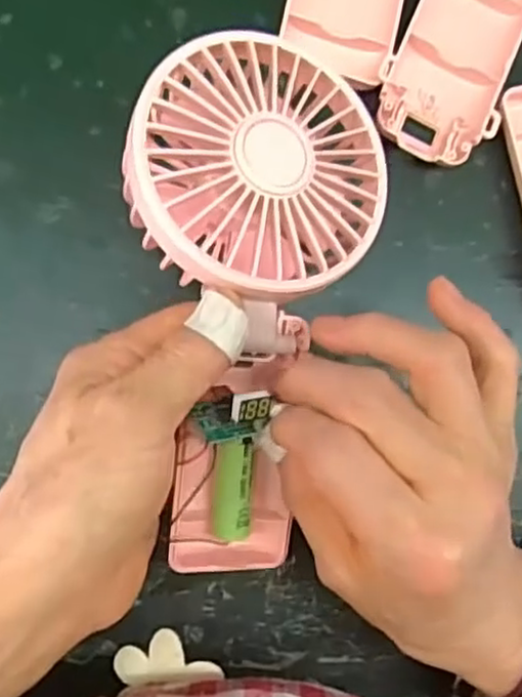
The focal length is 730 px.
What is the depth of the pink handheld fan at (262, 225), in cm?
24.9
